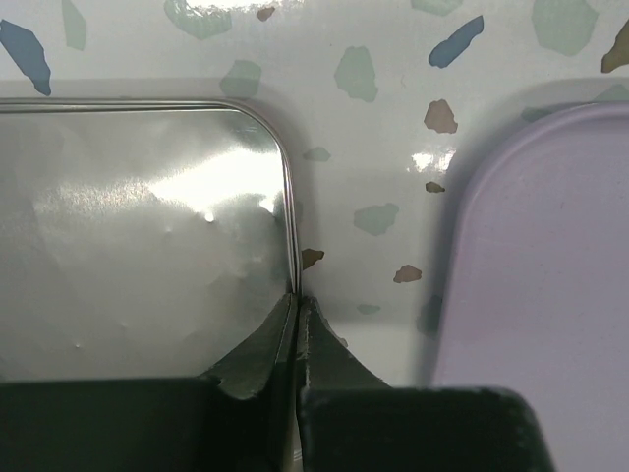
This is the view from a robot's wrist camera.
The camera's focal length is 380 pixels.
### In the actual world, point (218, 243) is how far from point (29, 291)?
Roughly 95 millimetres.

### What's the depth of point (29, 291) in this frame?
Roughly 166 millimetres.

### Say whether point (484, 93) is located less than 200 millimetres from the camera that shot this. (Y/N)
Y.

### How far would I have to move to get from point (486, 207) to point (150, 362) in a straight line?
Roughly 159 millimetres.

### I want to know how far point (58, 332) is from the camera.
Roughly 177 millimetres.

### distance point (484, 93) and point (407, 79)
Roughly 22 millimetres.

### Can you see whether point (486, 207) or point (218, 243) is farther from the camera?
Point (218, 243).

